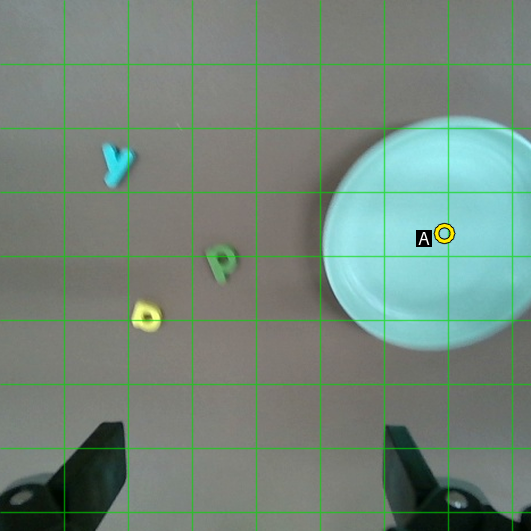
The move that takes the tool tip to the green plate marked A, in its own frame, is 150 mm to the right, 70 mm up and 227 mm forward.
